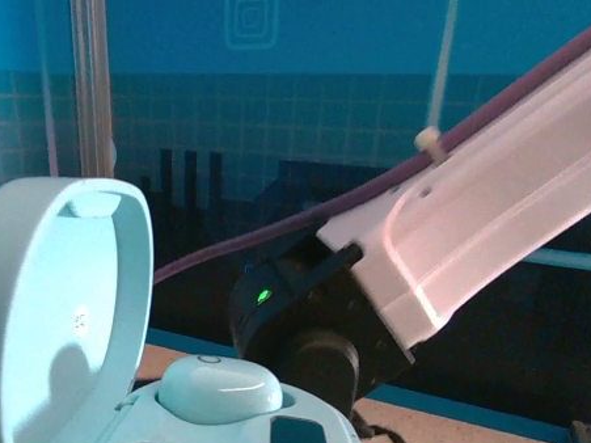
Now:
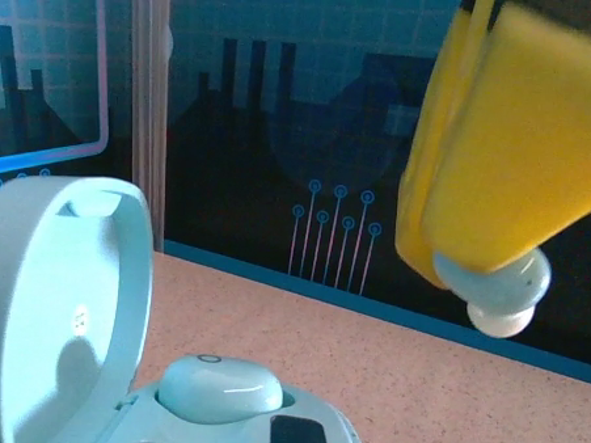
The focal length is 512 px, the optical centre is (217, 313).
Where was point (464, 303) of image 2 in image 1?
[386, 364]
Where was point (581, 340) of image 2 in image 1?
[485, 390]
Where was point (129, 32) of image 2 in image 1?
[76, 146]
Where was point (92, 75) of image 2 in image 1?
hidden
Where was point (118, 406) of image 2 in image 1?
on the gripper
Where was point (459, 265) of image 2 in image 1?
moved
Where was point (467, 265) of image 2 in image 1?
moved
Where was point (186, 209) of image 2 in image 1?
hidden
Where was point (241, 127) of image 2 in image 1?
[181, 222]
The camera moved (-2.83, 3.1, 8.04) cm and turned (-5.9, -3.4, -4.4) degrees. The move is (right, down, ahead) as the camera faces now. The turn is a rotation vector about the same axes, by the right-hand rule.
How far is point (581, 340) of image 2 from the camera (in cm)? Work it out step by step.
In image 1: (485, 390)
Lens distortion: small
Corrected for the turn = (485, 390) rotated by (5.9, 3.4, 4.4) degrees = (516, 360)
Disparity in x = 516 - 581 = -65 px
Pixels from centre = 516 - 217 = 299 px
Depth = (focal length * move right - pixels from centre * move ahead) / disparity = (512 * (-2.83) - 299 * 8.04) / (-65) = (-1448.96 - 2403.96) / (-65) = -3852.92 / (-65) = 59.3 cm
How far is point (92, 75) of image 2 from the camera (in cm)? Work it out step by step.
In image 1: hidden, so can't triangulate
Estimated depth: about 67.8 cm
